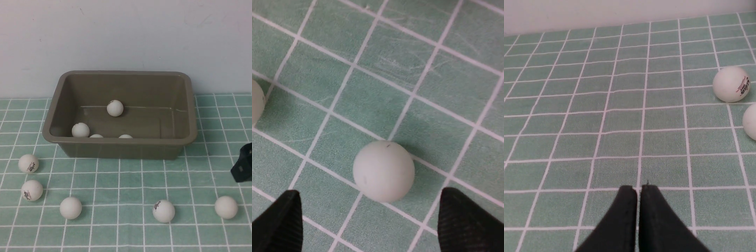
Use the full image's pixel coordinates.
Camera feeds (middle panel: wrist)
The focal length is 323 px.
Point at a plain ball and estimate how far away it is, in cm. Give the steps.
Position in the image: (384, 171)
Opposite edges: (352, 171), (414, 171)
Apparent size = 414 − 352 = 62 px
Actual size ≈ 3.9 cm
Depth = focal length × actual size ÷ apparent size = 323 × 3.9 ÷ 62 = 20.3 cm
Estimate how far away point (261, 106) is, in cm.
22.7
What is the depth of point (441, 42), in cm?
23.1
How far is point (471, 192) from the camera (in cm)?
22.3
